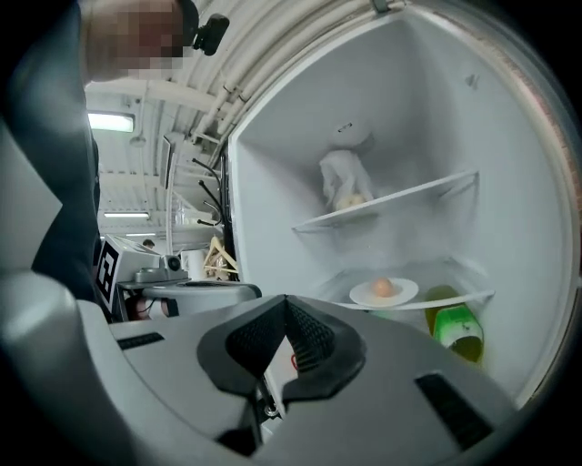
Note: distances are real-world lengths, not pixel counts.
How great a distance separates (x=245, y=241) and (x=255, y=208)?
0.261 ft

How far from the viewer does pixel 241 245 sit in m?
0.258

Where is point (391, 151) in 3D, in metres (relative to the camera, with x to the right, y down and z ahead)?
(0.355, -0.274, 0.381)

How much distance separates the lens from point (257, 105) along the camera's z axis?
0.226 meters

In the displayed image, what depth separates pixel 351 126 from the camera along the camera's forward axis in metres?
0.281

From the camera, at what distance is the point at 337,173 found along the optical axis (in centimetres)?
36.1

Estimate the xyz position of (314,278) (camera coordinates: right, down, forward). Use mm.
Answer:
(71, 143, 392)

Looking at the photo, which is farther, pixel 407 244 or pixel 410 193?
pixel 407 244

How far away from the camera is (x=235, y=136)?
0.947 ft

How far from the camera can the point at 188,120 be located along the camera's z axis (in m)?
2.047

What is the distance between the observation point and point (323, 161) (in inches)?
14.20

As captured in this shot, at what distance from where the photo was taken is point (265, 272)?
10.87 inches

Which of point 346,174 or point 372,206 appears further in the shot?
point 346,174

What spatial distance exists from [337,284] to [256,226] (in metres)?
0.375

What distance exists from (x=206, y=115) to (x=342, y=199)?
3.153 m

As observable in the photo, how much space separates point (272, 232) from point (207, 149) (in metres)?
3.724

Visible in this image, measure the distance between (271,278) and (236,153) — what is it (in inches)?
11.70

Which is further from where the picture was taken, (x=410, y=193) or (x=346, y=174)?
(x=346, y=174)

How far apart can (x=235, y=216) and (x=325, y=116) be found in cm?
29.6

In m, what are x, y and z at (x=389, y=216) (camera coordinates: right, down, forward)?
(0.367, -0.050, 0.444)

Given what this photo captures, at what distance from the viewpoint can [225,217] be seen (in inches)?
26.30

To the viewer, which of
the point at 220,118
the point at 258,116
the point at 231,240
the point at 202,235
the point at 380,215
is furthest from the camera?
the point at 220,118

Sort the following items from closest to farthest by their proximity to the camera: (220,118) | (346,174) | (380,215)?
(346,174) → (380,215) → (220,118)
